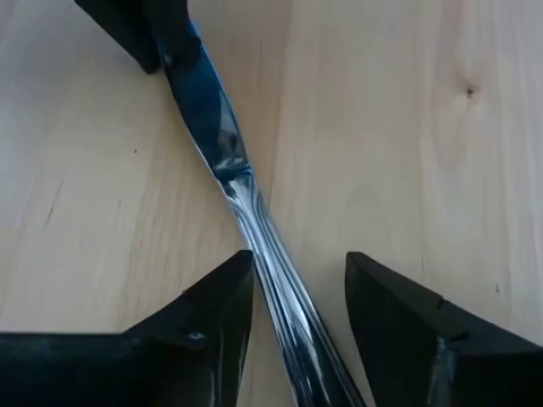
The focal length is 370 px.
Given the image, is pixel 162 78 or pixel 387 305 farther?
pixel 162 78

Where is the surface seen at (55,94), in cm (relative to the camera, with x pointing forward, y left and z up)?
(15.4, 9.3, 4.7)

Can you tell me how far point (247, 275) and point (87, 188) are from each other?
3.06 inches

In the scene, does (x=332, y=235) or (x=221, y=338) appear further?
(x=332, y=235)

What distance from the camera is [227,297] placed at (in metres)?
0.074

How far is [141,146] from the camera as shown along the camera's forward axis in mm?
136

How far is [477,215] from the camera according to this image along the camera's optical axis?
0.358ft

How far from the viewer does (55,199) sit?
0.133 m

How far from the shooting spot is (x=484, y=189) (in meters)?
0.111

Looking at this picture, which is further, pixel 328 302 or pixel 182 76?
pixel 182 76

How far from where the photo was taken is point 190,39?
13.3 cm

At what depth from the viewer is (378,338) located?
81mm

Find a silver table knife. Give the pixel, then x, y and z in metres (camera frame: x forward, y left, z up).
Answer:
(232,180), at (0.118, 0.013, 0.007)

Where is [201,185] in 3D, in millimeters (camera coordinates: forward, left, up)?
(125, 24, 6)

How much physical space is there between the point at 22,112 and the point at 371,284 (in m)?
0.159

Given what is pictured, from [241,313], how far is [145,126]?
8.9 cm

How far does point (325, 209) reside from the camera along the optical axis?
4.53 inches

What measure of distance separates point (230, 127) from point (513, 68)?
99 millimetres
